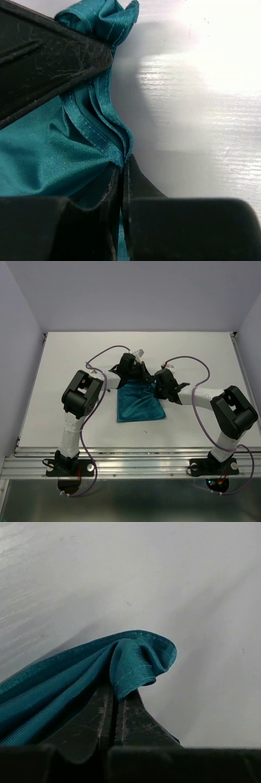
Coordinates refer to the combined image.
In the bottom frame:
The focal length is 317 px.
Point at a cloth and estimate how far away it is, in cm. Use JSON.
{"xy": [32, 697], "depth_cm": 14.2}
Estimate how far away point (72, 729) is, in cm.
8.9
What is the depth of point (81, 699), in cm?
15.2
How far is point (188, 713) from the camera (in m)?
0.256
